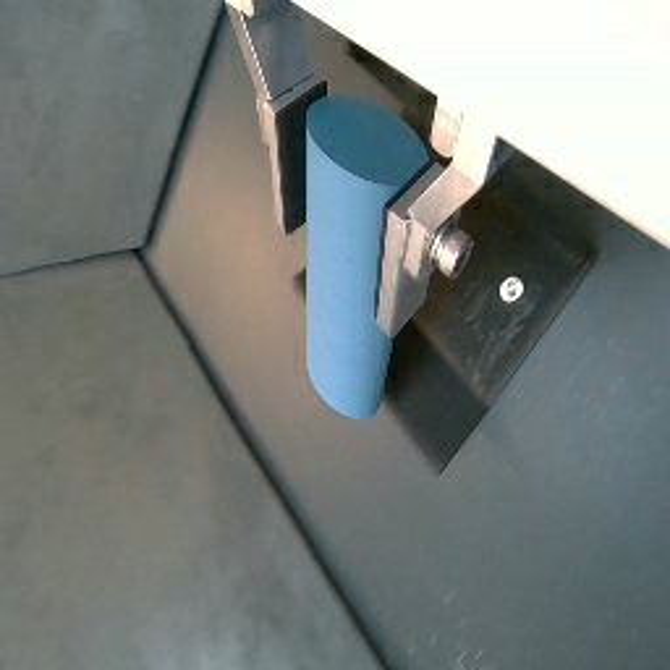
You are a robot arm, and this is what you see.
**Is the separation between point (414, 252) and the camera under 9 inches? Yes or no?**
yes

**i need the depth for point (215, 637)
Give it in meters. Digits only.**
0.277

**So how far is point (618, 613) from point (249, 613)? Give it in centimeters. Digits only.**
21.8

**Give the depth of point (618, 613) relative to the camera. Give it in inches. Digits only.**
7.9

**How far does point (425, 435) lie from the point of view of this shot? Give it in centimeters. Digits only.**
21.5

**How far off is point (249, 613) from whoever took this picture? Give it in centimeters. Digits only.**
28.2

